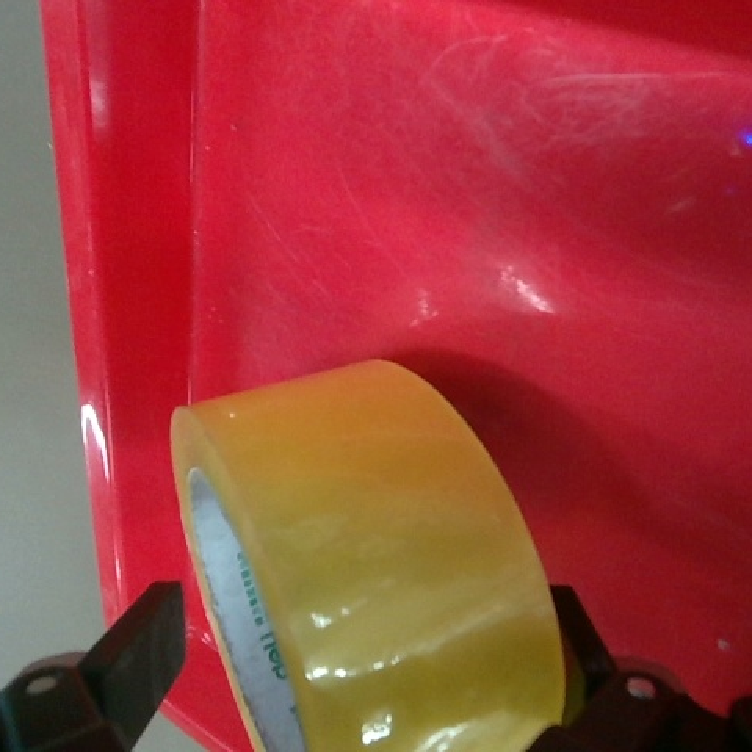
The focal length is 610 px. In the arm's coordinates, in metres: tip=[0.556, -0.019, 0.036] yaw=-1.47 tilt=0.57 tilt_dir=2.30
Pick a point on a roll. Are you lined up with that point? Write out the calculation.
Roll: at (375, 547)
Where the gripper would land: (428, 520)
Error right in the picture ≈ 0.019 m, after correcting for the viewing angle (in raw pixels, the point is left of the landing spot)
Error up in the picture ≈ 0.046 m, after correcting for the viewing angle (in raw pixels, the point is below the landing spot)
Picture right, in the arm's axes = (cos(yaw), sin(yaw)) = (cos(-1.47), sin(-1.47)) = (0.101, -0.995)
Picture up, in the arm's axes = (-sin(yaw), cos(yaw)) = (0.995, 0.101)
Move = error right × picture right + error up × picture up = 0.019 × (0.101, -0.995) + 0.046 × (0.995, 0.101) = (0.048, -0.014) m
Target = tip + move = (0.556, -0.019) + (0.048, -0.014) = (0.604, -0.033) m
Distance to move = √(0.048² + (-0.014)²) = 0.050 m
Lined up (within 0.02 m)? 0.050 ≥ 0.02, so no
